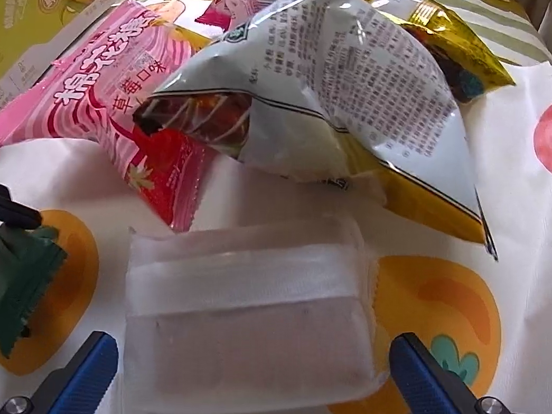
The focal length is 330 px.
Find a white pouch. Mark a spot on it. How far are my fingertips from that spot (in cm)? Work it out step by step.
Where the fingertips would meet: pixel (254, 333), depth ~ 12.9 cm
White pouch: pixel (245, 318), depth ~ 9.7 cm
Ahead = object depth - fingertip depth = 9.7 - 12.9 = -3.2 cm
Right of the fingertips ~ -0.3 cm
Down from the fingertips ~ -1.4 cm
Straight-line distance = sqrt(ahead**2 + right**2 + down**2) = sqrt((-3.2)**2 + (-0.3)**2 + (-1.4)**2) = 3.5 cm
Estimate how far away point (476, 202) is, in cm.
7.6
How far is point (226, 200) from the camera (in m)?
0.148
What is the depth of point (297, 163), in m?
0.100
